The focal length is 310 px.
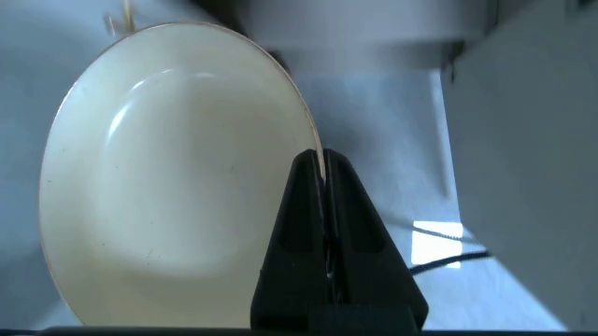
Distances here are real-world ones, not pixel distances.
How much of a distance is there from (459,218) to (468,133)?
0.377m

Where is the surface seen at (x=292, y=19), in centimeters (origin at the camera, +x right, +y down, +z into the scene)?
(-0.7, -24.9, 51.5)

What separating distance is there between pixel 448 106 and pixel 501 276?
1.733 ft

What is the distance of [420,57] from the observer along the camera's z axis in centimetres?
78.9

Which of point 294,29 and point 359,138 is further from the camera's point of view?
point 359,138

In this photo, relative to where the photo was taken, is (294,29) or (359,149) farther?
(359,149)

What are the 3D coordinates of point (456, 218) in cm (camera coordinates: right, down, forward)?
(46.4, 15.2, 88.7)

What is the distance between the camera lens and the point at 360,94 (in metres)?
0.913

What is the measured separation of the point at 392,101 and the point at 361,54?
168 mm

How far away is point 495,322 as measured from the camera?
2.892 feet

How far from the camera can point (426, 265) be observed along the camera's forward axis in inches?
35.97

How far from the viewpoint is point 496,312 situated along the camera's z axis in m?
0.884

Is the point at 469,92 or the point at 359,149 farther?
the point at 359,149

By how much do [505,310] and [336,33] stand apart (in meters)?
0.913

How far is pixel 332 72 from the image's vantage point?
86.3 cm

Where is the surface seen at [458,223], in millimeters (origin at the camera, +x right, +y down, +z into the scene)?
(469, 166, 887)

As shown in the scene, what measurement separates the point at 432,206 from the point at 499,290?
30.0cm

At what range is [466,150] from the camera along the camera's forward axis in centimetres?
62.8

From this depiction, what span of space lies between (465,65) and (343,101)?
0.396 meters

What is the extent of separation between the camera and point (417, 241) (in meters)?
0.934

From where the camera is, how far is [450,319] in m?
0.920
